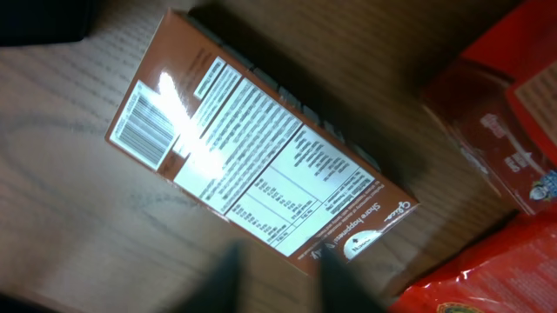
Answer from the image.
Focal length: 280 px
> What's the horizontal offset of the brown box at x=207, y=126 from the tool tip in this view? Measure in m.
About 0.033 metres to the left.
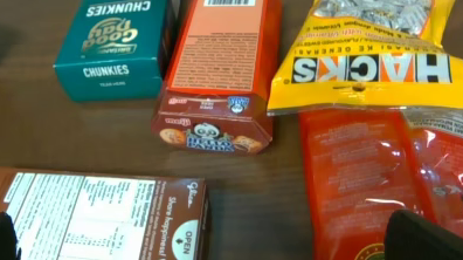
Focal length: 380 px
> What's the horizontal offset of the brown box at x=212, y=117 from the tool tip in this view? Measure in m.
About 0.010 metres to the right.
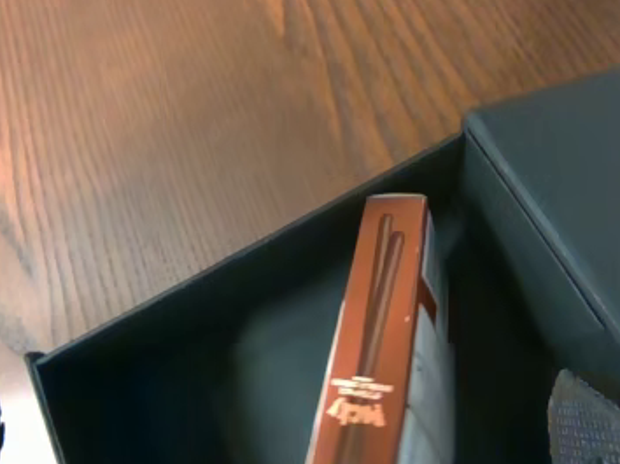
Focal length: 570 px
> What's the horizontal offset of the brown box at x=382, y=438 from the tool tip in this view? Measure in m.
About 0.028 metres to the right.
